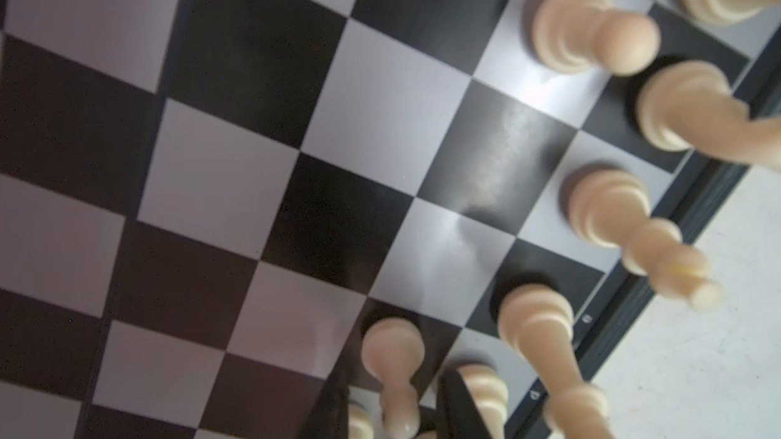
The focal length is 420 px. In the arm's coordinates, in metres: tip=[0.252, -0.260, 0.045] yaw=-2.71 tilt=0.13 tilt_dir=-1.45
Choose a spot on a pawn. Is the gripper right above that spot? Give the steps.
Pawn: at (392, 344)
Going straight down, the gripper lands at: (383, 407)
Gap right in the picture: about 0.002 m
Gap up in the picture: about 0.007 m
Picture right, in the arm's axes = (cos(yaw), sin(yaw)) = (cos(-2.71), sin(-2.71)) = (-0.908, -0.418)
Picture up, in the arm's axes = (-sin(yaw), cos(yaw)) = (0.418, -0.908)
Move = gap right * picture right + gap up * picture up = 0.002 * (-0.908, -0.418) + 0.007 * (0.418, -0.908) = (0.001, -0.007) m
Target = tip + move = (0.252, -0.260) + (0.001, -0.007) = (0.253, -0.267) m
Length of the move = sqrt(0.001^2 + (-0.007)^2) = 0.007 m
Lined up (within 0.02 m)? 0.007 < 0.02, so yes
